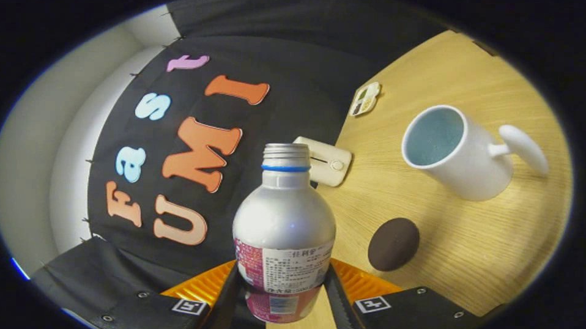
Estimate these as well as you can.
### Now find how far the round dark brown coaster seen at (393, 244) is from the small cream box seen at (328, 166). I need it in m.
0.290

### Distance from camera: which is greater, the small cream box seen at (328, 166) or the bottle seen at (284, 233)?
small cream box

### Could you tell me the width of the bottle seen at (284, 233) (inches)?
2.3

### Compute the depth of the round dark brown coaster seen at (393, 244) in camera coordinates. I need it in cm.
26.5

